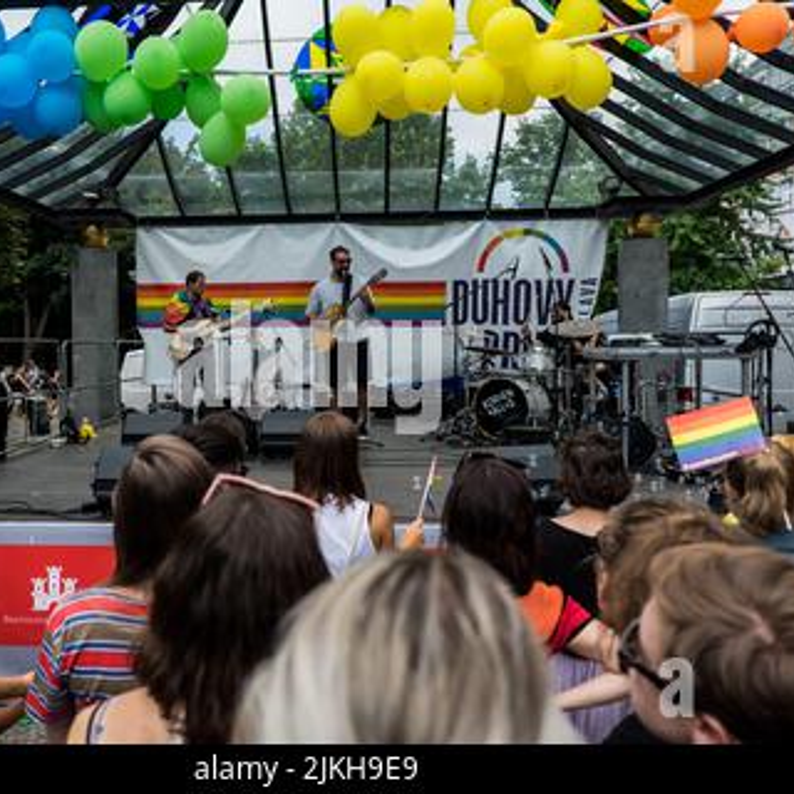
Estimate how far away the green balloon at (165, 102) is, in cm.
541.0
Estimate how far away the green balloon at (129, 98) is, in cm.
521.1
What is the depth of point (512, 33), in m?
4.797
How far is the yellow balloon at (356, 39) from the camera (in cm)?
507.8
